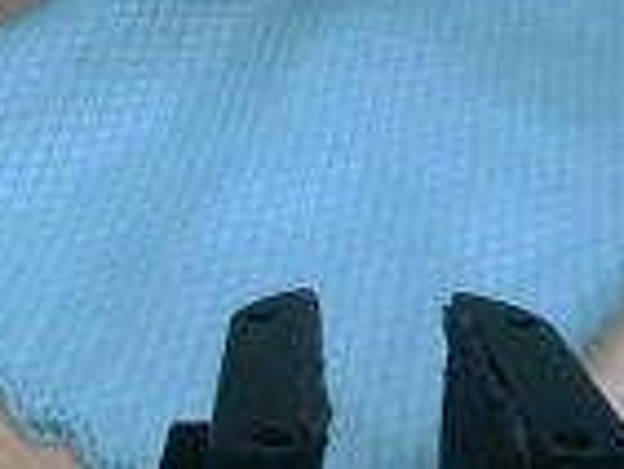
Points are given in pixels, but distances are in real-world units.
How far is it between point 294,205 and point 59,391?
0.048 meters

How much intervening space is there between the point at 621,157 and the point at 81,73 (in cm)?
9.7

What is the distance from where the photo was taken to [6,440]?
136mm

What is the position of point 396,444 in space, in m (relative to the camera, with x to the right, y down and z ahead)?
(0.011, 0.027, 0.120)

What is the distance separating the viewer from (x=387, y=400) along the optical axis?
0.413ft

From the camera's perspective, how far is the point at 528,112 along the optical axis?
0.175m

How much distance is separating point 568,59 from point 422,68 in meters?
0.029

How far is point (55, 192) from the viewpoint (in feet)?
0.538

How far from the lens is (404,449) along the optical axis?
11.9cm

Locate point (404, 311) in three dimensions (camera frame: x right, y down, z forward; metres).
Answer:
(0.013, 0.011, 0.139)

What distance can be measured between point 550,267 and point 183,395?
0.061 m

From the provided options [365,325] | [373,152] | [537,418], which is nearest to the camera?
[537,418]

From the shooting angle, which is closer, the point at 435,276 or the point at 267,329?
the point at 267,329

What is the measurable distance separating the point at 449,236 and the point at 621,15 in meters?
0.074

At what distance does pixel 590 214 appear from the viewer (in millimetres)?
160

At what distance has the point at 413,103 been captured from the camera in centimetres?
17.5

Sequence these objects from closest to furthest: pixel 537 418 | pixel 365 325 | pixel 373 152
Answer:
pixel 537 418 < pixel 365 325 < pixel 373 152

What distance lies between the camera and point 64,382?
5.46 inches

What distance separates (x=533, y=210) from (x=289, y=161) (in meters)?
0.041

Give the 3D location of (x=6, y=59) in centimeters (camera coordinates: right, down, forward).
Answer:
(-5.5, -3.1, 17.7)

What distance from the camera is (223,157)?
6.57 inches

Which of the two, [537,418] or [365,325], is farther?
[365,325]
